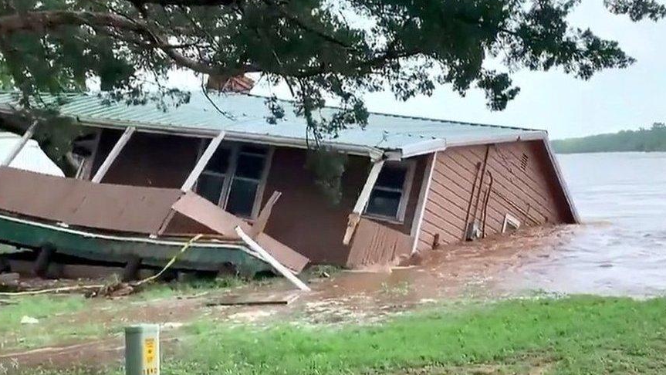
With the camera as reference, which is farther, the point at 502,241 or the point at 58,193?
the point at 502,241

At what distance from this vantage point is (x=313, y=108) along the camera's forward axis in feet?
27.4

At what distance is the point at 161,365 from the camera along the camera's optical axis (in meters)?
7.63

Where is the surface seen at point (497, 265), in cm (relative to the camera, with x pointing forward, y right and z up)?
(1569, 286, -135)

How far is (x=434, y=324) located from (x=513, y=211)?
13.6m

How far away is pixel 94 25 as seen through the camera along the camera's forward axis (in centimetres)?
792

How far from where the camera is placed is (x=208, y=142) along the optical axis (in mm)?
18760

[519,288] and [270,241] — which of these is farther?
[270,241]

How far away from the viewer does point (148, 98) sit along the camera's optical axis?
976cm

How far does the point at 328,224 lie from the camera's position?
57.4ft

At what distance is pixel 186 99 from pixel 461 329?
4.09 metres

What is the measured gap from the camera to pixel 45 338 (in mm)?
9663

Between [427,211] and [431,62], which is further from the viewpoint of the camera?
[427,211]

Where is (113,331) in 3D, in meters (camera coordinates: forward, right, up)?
(9.97, -2.45, -1.61)

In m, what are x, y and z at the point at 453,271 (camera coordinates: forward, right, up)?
(14.97, 2.00, -1.41)

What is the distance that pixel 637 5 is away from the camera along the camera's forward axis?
6486 millimetres

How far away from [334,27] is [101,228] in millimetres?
9450

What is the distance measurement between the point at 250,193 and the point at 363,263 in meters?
3.56

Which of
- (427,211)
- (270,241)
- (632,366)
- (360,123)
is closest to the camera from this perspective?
(632,366)

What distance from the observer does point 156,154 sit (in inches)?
764

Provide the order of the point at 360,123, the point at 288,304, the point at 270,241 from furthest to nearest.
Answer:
the point at 270,241 > the point at 288,304 > the point at 360,123

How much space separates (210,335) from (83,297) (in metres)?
4.79

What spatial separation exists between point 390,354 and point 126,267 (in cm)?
879
